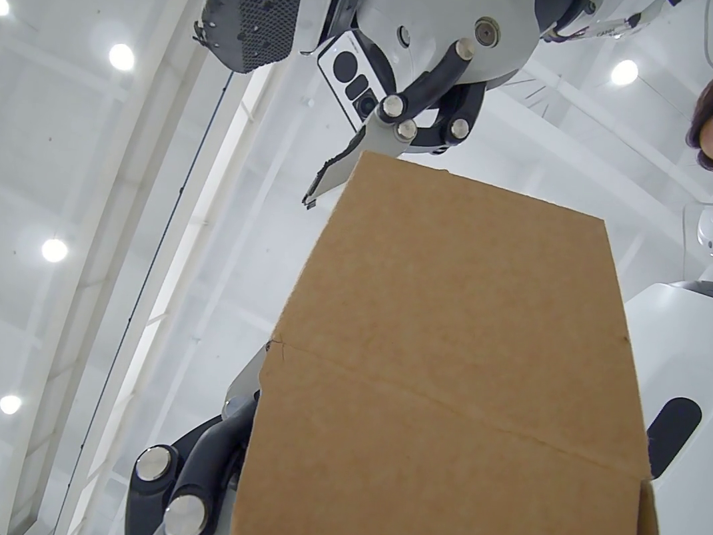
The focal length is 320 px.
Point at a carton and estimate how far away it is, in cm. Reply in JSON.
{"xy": [457, 372], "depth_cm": 6.3}
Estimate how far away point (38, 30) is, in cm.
259.9
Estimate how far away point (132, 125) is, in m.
2.367
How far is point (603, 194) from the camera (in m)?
2.765
